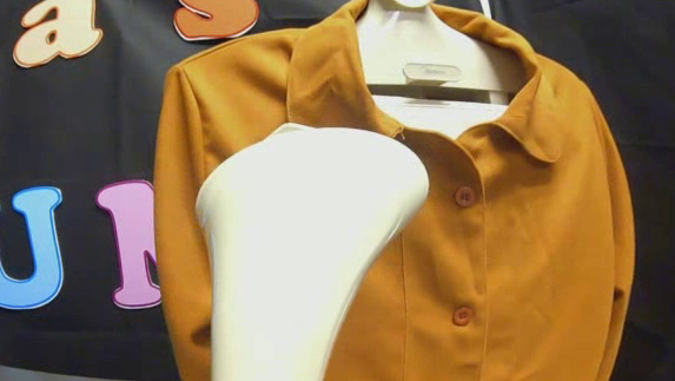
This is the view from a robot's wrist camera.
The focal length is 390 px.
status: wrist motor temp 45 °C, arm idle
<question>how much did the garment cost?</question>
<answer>I can't tell the price from a photo.</answer>
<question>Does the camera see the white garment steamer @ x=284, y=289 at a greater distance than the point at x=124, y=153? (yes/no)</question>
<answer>No.</answer>
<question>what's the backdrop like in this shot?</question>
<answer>It's a dark, black-looking backdrop with colorful cutout letters on it.</answer>
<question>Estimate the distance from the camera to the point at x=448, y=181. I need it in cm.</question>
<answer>28.1</answer>
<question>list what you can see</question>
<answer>orange-brown shirt, cream hanger, smooth white object in front, colorful letters, dark backdrop</answer>
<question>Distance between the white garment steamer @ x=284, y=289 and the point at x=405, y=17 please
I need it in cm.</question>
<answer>29.9</answer>
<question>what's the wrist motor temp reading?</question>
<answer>The wrist motor temp is 45 °C.</answer>
